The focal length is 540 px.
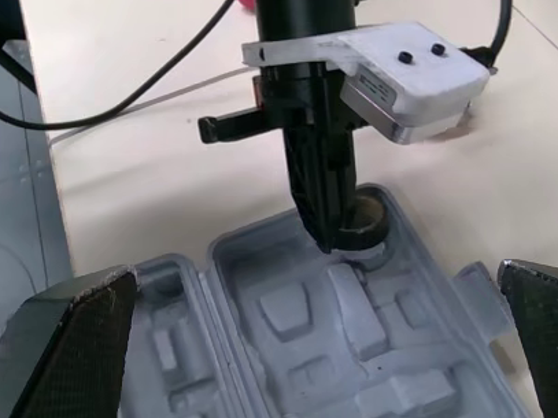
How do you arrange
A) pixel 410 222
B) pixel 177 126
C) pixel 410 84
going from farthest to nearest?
pixel 177 126, pixel 410 222, pixel 410 84

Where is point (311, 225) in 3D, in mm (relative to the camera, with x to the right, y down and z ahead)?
(18, 9, 294)

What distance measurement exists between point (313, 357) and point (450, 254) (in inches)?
4.14

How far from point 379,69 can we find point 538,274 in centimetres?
12.9

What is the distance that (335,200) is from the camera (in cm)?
28.1

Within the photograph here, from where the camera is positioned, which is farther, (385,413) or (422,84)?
(385,413)

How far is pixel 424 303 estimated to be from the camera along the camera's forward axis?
29.9 cm

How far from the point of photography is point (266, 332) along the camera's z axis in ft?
0.979

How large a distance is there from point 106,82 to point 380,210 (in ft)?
0.835

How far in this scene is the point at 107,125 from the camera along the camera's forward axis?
41.1 cm

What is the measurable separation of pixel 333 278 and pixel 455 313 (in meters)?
0.069

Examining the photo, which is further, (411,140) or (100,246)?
(100,246)

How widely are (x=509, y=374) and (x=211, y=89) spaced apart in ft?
0.939

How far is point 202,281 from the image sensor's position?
1.018ft

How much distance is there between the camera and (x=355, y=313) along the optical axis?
0.296 metres

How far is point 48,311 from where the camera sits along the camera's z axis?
0.071 m

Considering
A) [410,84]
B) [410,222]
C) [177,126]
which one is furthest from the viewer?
[177,126]

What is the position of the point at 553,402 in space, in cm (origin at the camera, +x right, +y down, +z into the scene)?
(4.4, 3.1, 8.4)

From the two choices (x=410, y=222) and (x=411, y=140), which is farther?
(x=410, y=222)

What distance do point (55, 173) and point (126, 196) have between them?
65mm

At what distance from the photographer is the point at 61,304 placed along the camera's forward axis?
73 millimetres

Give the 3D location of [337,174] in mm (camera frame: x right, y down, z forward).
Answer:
(30, -17, 275)

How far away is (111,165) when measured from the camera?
38.9 centimetres
